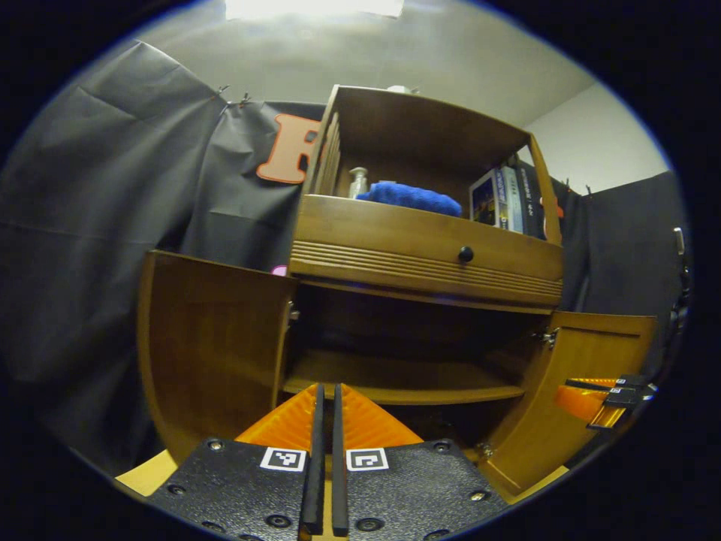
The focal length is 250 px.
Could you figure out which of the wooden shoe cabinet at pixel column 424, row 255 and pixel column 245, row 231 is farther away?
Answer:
Pixel column 245, row 231.
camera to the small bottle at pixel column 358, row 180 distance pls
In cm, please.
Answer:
61.2 cm.
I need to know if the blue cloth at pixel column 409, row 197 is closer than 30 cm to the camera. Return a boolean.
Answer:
False
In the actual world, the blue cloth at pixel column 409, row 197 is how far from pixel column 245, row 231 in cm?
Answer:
50.1 cm.
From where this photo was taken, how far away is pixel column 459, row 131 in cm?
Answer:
55.7 cm.
